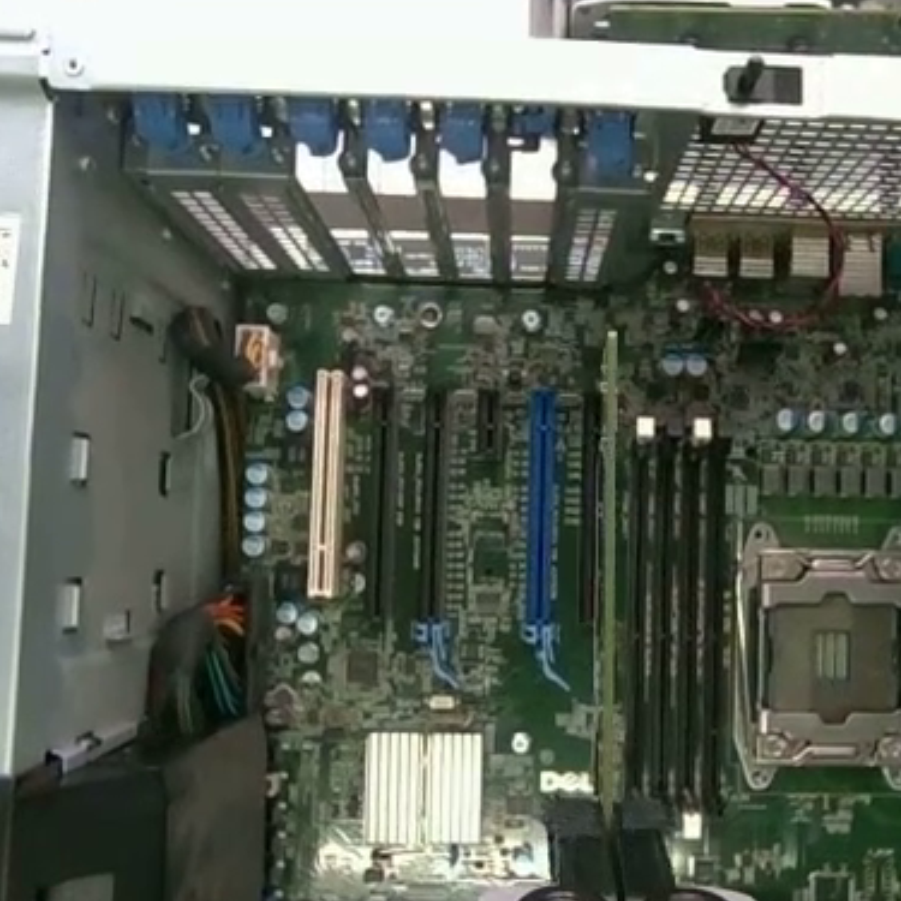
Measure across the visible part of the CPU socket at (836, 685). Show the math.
Actual size ≈ 8.3 cm
Opposite edges: (836, 551), (836, 765)
Apparent size = 765 − 551 = 214 px
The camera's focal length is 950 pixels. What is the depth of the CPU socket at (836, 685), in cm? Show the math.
Depth = focal length × actual size ÷ apparent size = 950 × 8.3 ÷ 214 = 36.8 cm
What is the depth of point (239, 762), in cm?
30.6
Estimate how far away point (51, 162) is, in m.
0.228
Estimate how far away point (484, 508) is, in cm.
37.1
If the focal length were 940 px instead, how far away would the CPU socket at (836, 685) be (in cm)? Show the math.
Depth = focal length × actual size ÷ apparent size = 940 × 8.3 ÷ 214 = 36.5 cm
